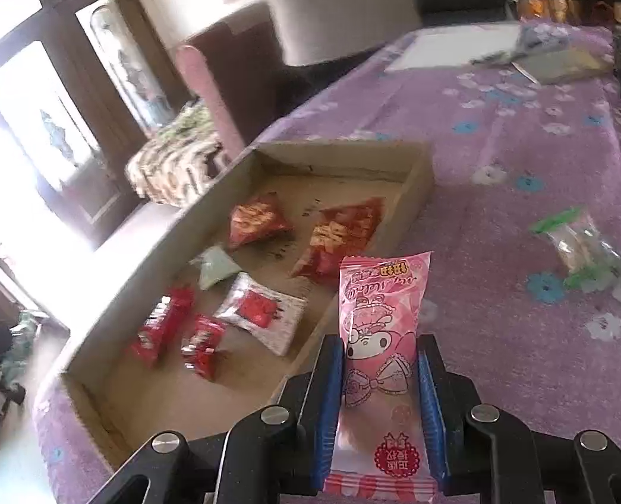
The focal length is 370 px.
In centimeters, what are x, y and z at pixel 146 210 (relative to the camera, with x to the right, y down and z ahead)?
(-128.3, -31.3, 262.7)

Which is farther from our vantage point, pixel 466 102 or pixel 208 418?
pixel 466 102

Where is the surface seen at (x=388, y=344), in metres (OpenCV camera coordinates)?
(0.025, 0.030, 0.113)

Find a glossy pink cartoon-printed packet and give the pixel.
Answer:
(381,347)

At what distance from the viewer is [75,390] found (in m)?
0.235

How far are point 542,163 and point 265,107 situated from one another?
1.303 meters

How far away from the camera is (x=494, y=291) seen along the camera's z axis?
18.5 centimetres

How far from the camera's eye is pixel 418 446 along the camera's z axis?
9.2cm

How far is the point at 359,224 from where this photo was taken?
0.247 metres

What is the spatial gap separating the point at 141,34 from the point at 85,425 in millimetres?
3375

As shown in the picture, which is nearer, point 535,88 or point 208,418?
point 208,418

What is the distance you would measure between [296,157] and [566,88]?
300 millimetres

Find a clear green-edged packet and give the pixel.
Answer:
[577, 246]

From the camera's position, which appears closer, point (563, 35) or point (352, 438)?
point (352, 438)

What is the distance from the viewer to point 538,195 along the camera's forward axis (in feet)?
0.701

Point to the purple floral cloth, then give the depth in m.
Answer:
[545, 151], 0.238 m

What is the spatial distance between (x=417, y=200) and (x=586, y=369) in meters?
0.157

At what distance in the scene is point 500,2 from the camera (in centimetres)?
95.4

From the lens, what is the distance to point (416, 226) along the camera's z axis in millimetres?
246

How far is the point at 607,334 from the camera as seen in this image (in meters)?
0.135
